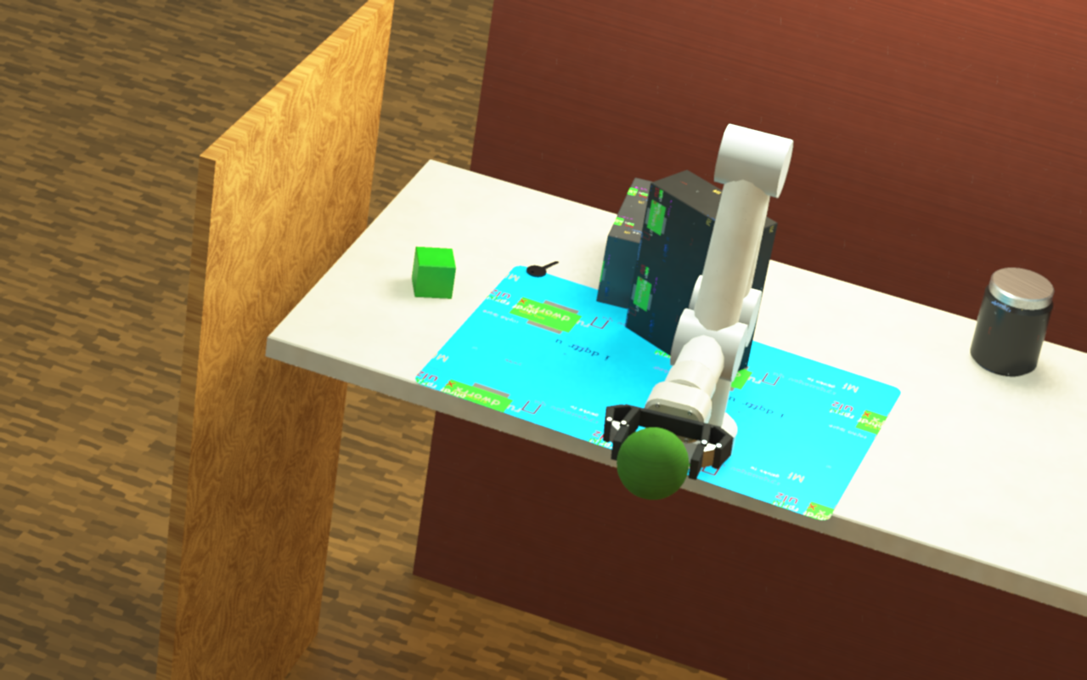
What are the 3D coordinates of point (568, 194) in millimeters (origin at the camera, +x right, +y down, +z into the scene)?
(34, -200, 3789)

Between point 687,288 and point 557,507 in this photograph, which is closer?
point 687,288

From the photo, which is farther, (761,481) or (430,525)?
(430,525)

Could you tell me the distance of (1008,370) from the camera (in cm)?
330.6

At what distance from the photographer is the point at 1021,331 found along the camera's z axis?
3278 mm

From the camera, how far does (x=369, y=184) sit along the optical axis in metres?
3.64

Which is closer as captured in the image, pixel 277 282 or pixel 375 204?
pixel 277 282

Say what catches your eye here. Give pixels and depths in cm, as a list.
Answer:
- ball (652, 463): 271.2 cm
- key (539, 269): 337.2 cm

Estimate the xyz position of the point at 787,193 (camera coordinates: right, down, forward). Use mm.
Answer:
(325, -195, 3674)

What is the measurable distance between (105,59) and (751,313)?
110.47 inches

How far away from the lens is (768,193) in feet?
9.47

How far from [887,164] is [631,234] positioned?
476 millimetres

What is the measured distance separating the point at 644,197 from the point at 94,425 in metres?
1.37

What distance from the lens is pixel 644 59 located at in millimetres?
3654

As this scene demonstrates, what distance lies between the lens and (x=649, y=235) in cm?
321.5

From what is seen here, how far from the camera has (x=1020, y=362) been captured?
330.2 cm

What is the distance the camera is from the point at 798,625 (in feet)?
13.09

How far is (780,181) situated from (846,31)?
2.314 ft
